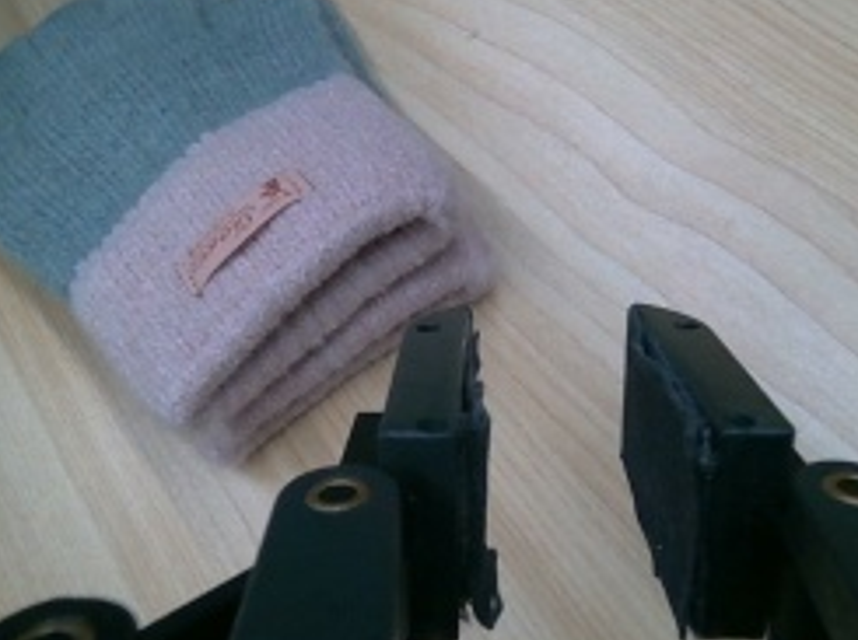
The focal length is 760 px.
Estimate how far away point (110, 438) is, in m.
0.180
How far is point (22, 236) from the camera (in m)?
0.194
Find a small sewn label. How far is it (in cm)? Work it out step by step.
Position in the image: (278, 194)
Opposite edges: (186, 279), (295, 175)
Apparent size = √((295 − 186)² + (279 − 175)²) = 151 px
Real size ≈ 3.0 cm
Depth = focal length × real size ÷ apparent size = 760 × 3.0 ÷ 151 = 15.1 cm
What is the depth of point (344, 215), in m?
0.151
